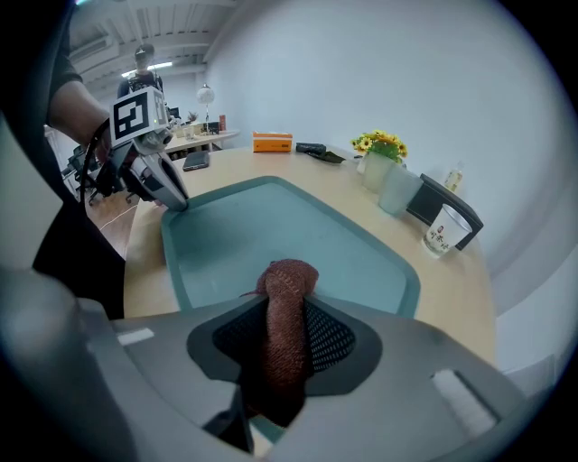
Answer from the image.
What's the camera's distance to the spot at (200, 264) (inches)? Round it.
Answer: 6 in
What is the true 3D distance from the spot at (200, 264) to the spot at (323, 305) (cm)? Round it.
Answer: 14 cm
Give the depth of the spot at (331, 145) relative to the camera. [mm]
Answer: 819 mm
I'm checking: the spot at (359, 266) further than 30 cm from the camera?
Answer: nope
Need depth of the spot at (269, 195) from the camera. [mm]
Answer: 262 mm
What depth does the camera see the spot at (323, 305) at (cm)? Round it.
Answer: 8 cm
